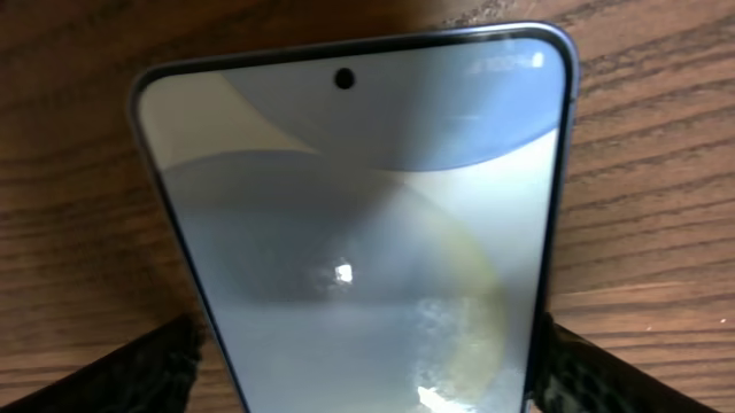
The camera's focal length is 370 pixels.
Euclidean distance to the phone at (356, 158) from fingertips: 0.051 meters
